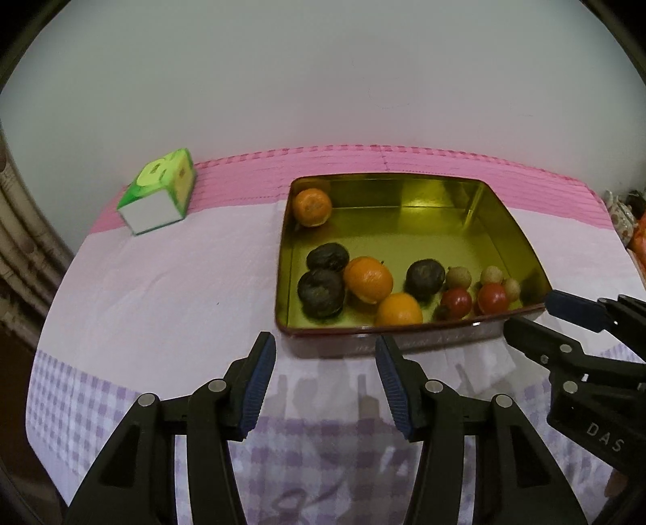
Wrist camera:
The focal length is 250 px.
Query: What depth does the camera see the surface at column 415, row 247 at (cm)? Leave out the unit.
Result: 25.2
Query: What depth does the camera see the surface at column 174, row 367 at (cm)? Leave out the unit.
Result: 18.5
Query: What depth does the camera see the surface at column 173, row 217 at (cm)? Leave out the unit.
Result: 30.1
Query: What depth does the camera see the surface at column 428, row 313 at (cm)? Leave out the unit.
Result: 20.6
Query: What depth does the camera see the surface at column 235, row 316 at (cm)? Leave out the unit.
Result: 21.5
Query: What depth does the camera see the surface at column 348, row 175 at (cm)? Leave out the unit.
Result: 25.7
